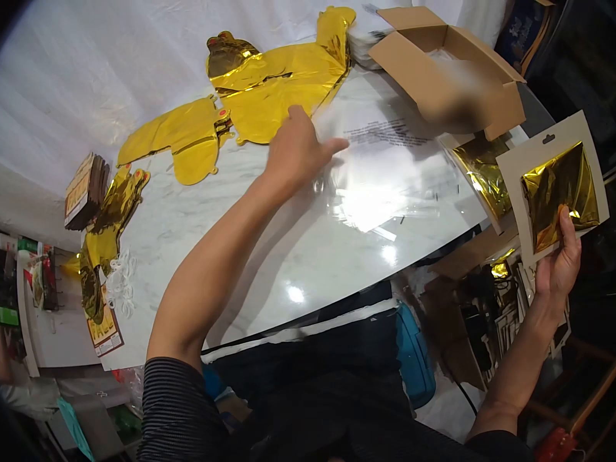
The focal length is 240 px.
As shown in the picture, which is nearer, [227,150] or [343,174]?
[343,174]

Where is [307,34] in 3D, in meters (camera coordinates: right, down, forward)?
(-0.011, -0.515, 0.462)

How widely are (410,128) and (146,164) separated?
58.7 cm

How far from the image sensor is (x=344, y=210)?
34.2cm

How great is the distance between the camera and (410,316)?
0.565 meters

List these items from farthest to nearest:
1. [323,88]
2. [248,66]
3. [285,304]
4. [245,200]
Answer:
[248,66], [323,88], [285,304], [245,200]

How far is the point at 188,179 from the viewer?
16.45 inches

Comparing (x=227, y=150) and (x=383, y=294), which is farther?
(x=383, y=294)

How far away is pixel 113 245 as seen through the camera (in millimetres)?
429

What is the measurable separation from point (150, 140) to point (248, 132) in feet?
1.025

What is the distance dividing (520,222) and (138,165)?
2.524 ft

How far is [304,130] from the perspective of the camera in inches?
11.23

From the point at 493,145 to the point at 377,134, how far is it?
8.95 inches

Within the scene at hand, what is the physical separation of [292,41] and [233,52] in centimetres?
15.8

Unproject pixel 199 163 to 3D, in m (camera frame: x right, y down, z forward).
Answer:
(-0.215, -0.131, 0.418)

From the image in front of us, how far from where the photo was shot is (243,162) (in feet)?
1.320

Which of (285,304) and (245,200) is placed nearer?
(245,200)

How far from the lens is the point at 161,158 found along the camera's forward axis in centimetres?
45.8

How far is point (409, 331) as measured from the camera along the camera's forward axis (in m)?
0.556

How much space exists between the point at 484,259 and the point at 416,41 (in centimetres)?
65.9

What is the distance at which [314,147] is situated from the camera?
0.919 feet

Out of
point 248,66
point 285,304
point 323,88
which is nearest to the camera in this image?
point 285,304

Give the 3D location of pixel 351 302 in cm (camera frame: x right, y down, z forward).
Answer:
(9.6, 16.2, 50.8)
